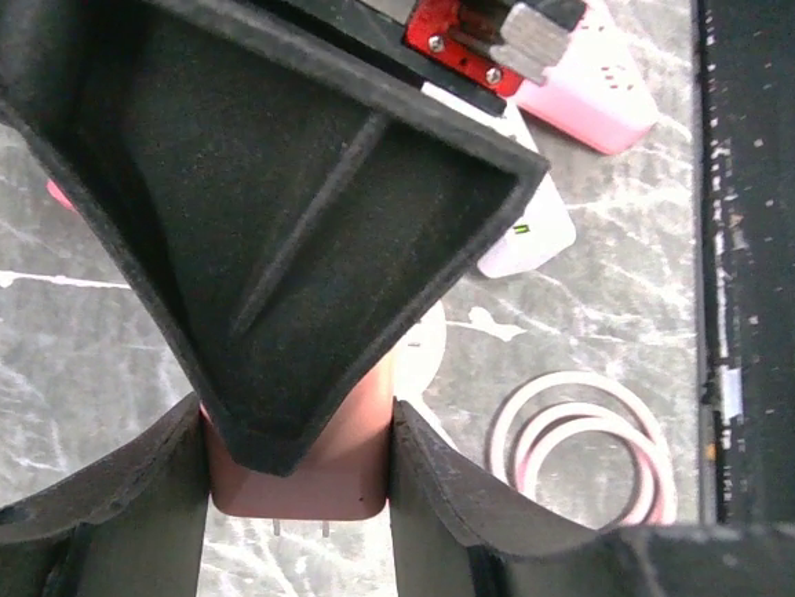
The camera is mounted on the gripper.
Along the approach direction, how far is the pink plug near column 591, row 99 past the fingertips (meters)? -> 0.241 meters
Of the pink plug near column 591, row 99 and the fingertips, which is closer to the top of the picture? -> The pink plug near column 591, row 99
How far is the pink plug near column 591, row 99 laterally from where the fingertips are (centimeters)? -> Right: 15.5 centimeters
